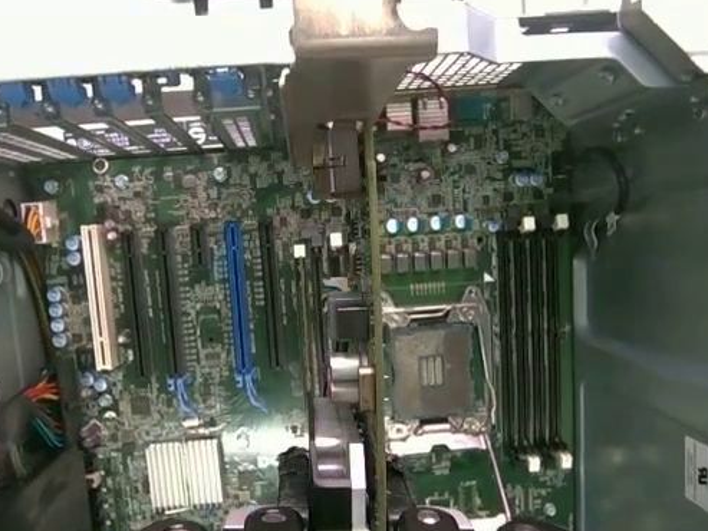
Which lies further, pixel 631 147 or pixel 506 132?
pixel 506 132

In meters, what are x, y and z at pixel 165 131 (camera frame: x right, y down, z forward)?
(-0.089, -0.064, 0.266)

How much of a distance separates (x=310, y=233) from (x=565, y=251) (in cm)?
15.7

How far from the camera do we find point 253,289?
339mm

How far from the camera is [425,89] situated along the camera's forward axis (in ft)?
1.015

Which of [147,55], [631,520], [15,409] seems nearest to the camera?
[147,55]

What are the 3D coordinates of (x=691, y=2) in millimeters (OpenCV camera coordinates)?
(116, -91, 208)

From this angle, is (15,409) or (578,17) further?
(15,409)

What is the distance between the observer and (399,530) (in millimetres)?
103

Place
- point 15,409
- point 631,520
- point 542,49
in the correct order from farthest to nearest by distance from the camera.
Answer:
point 631,520
point 15,409
point 542,49

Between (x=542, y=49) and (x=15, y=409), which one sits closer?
(x=542, y=49)

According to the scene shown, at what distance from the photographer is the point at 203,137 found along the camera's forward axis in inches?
11.33

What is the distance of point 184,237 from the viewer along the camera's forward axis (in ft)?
1.098

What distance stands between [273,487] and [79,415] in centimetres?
12.7

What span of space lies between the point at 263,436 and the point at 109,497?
0.105 meters

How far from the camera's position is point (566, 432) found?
1.199 feet

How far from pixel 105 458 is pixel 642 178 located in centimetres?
33.9

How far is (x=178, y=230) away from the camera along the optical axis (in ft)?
1.097

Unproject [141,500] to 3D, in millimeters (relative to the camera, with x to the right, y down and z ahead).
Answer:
(-134, 148, 338)

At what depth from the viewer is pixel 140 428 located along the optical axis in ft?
1.102

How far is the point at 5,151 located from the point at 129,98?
0.103 metres

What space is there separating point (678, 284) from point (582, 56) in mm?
111

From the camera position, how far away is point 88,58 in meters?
0.183
